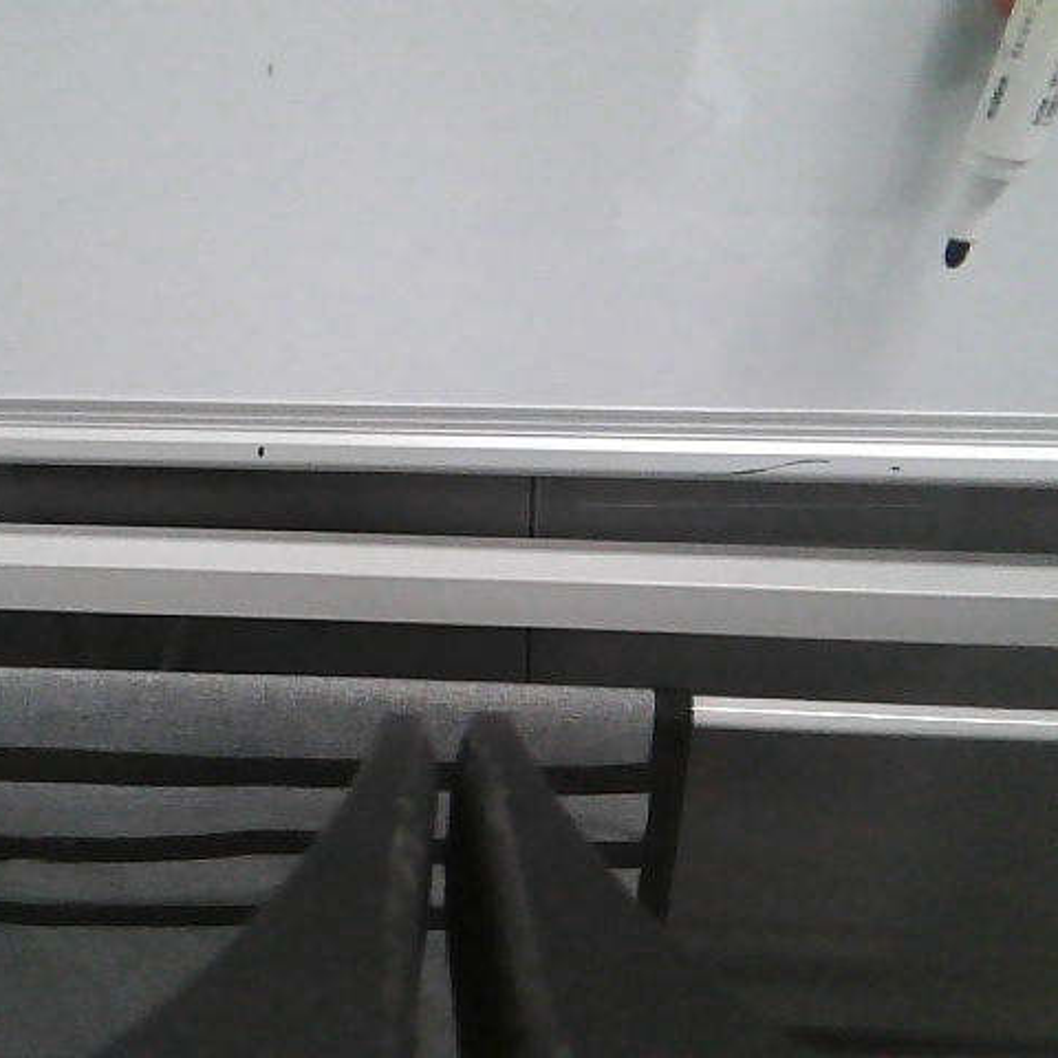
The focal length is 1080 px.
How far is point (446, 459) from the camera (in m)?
0.291
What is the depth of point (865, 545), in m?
0.313
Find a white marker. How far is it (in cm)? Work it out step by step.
Position in the image: (1015, 137)
Edges: (976, 110), (1043, 140)
Apparent size = sqrt((1043 - 976)^2 + (140 - 110)^2) = 73 px
True size: about 1.4 cm
Depth = focal length * true size / apparent size = 1080 * 1.4 / 73 = 20.7 cm
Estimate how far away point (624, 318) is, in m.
0.268
